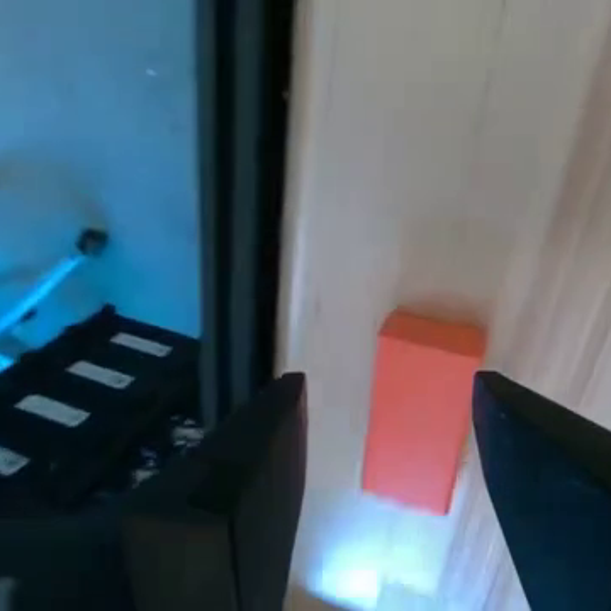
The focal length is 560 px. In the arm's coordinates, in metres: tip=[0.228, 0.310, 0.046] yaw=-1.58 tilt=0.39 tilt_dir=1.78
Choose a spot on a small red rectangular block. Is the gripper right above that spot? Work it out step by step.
Small red rectangular block: at (430, 350)
Going straight down, the gripper lands at: (456, 298)
Gap right in the picture ≈ -0.004 m
Gap up in the picture ≈ -0.012 m
Picture right, in the arm's axes = (cos(yaw), sin(yaw)) = (cos(-1.58), sin(-1.58)) = (-0.009, -1.000)
Picture up, in the arm's axes = (-sin(yaw), cos(yaw)) = (1.000, -0.009)
Move = gap right * picture right + gap up * picture up = -0.004 * (-0.009, -1.000) + (-0.012) * (1.000, -0.009) = (-0.012, 0.004) m
New position = tip + move = (0.228, 0.310) + (-0.012, 0.004) = (0.216, 0.314) m
Distance to move = sqrt((-0.012)^2 + 0.004^2) = 0.013 m
Lined up (within 0.02 m)? 0.013 < 0.02, so yes
